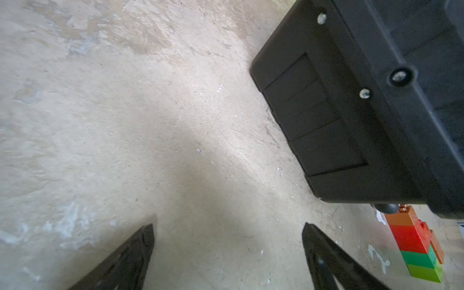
To get the separate red brick at (413, 238) to the horizontal middle of the wrist-camera image, which way does it need to be moved sideways?
left
Determine whether the gripper fingers lie to the left or right of the black toolbox at (358, 67) in image coordinates.
left
quick depth q: does the separate red brick at (413, 238) need to go farther from the cam or closer to the cam to get to the black toolbox at (358, 67)?
closer
quick one: in the image, would the black toolbox at (358, 67) go down or up to get to the separate red brick at (413, 238)?
down
